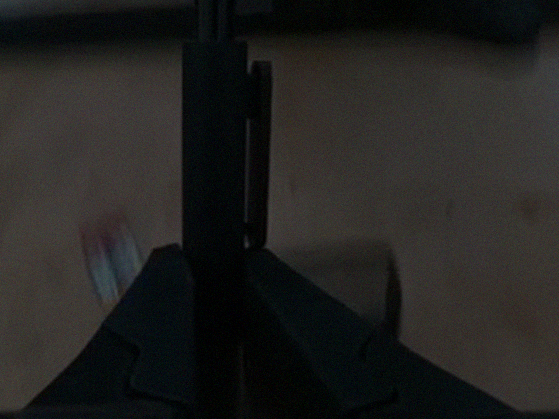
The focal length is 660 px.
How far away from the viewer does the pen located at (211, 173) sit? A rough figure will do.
99 mm
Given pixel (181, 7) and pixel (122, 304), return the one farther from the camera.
pixel (181, 7)
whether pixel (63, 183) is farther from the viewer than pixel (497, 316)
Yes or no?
yes
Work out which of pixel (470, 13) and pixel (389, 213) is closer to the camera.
pixel (470, 13)
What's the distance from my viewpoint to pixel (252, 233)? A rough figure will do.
108 mm
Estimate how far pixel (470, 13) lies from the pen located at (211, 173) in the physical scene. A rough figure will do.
184 mm
